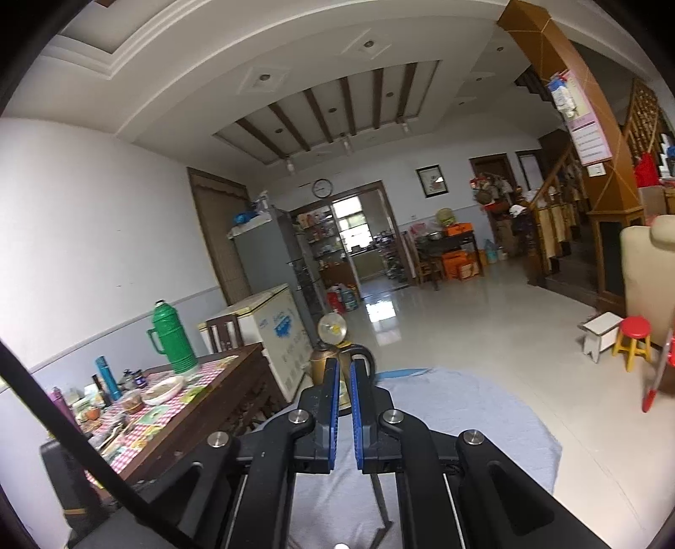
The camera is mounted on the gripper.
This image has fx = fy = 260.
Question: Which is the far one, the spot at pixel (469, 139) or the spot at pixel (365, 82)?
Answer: spot at pixel (469, 139)

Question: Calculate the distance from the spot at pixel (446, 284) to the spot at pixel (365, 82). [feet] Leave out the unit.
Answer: 10.7

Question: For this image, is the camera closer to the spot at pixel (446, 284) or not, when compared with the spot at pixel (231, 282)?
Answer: No.

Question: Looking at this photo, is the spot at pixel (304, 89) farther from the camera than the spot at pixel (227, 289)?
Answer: No.

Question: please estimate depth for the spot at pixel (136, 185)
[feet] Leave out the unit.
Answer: 5.1

